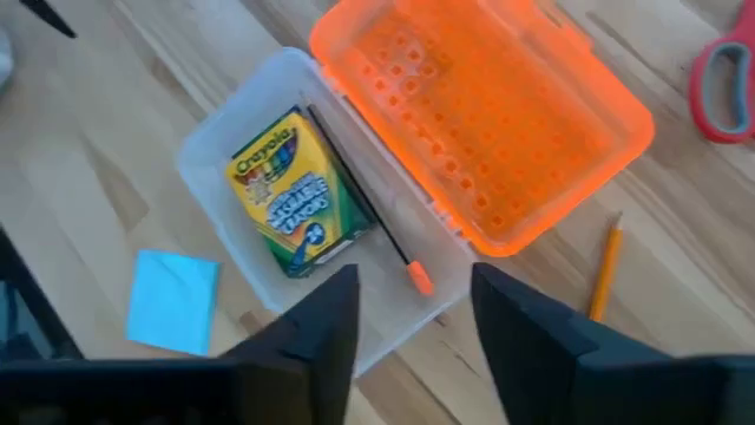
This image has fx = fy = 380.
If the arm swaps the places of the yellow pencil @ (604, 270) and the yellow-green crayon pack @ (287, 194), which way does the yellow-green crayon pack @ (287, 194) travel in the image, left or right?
right
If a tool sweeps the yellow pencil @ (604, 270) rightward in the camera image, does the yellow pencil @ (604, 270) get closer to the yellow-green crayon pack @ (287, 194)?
no
